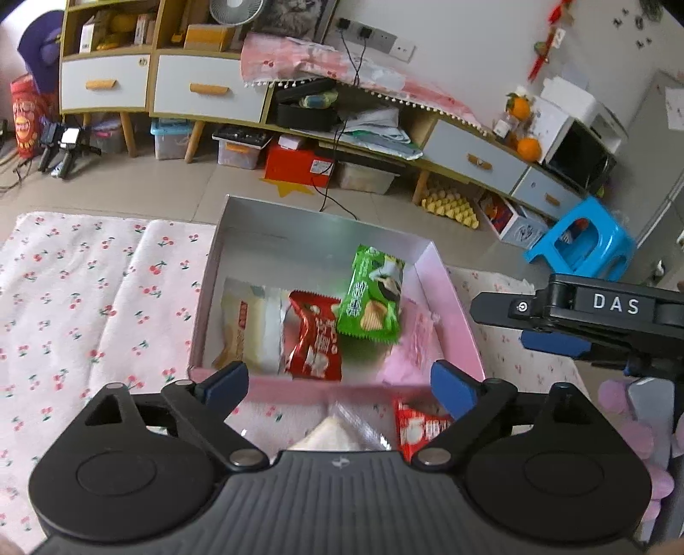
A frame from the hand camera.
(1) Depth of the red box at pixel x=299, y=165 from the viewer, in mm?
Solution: 991 millimeters
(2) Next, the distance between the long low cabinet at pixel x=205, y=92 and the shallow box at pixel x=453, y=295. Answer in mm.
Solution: 882 millimeters
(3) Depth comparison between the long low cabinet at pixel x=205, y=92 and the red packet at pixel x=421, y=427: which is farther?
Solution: the long low cabinet
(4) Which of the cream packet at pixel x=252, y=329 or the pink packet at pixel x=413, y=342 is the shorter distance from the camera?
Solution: the cream packet
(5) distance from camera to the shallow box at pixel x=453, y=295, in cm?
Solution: 33 centimeters
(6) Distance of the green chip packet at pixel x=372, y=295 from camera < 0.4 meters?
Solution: yes
